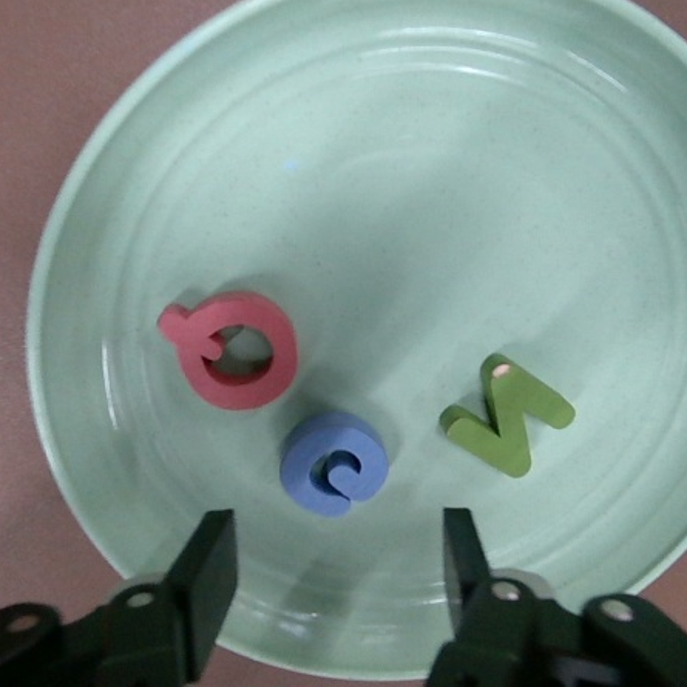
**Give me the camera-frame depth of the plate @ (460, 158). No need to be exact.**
Approximately 6 inches.

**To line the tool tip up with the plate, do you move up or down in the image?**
Up.

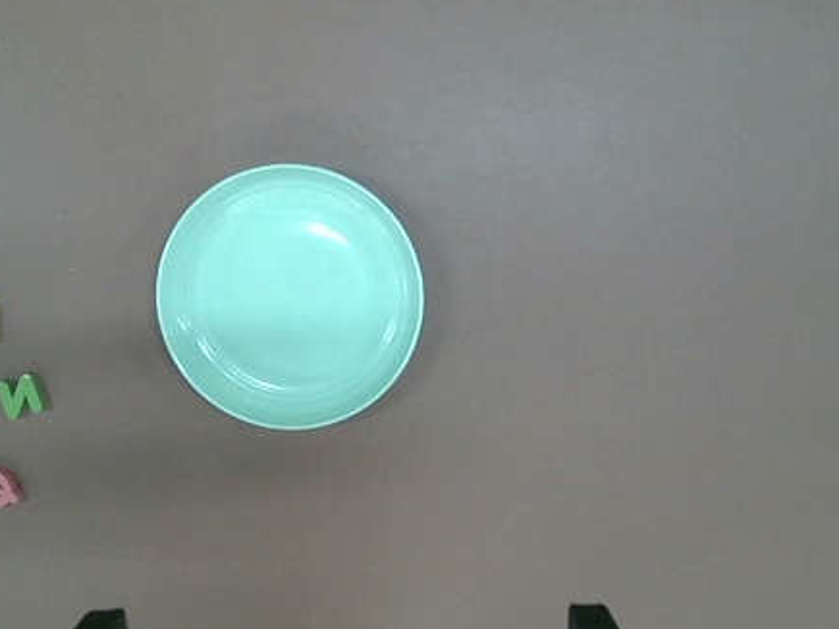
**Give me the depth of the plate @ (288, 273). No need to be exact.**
Approximately 23 inches.

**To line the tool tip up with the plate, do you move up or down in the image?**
Up.

